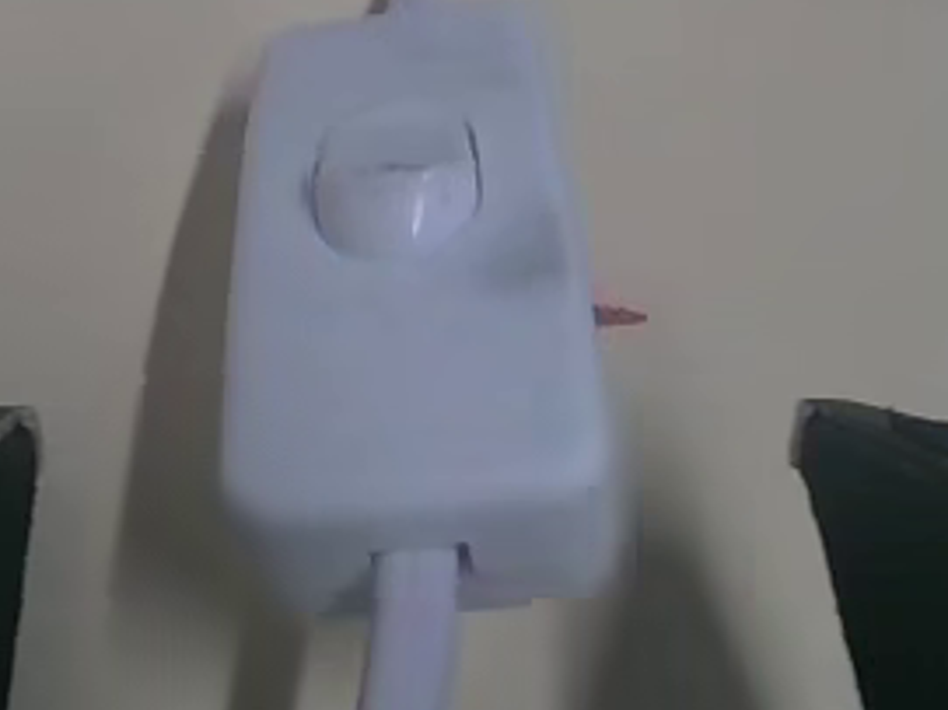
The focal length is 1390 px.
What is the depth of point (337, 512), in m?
0.09
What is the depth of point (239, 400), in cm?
9.2
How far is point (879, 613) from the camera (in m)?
0.09
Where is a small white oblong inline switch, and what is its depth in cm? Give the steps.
Position in the image: (397, 169)
Edge pixels: (316, 181), (477, 181)
Size in pixels = 477 − 316 = 161 px
True size ≈ 1.2 cm
Distance from the camera = focal length × true size / size in pixels = 1390 × 1.2 / 161 = 10.4 cm
